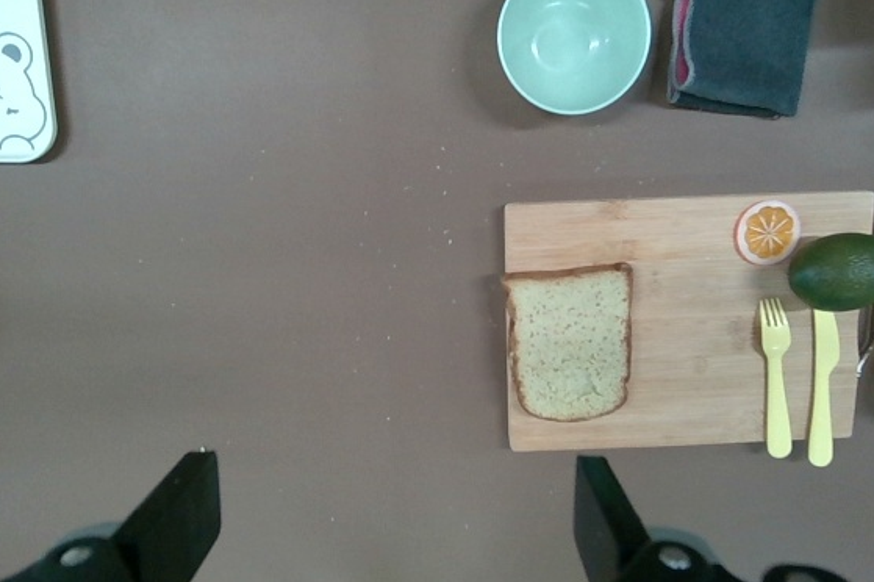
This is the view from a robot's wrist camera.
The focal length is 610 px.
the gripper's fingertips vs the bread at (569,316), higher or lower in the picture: Lower
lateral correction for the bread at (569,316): Right
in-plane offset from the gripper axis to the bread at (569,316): 13 cm right, 4 cm down
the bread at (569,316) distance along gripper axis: 37 cm
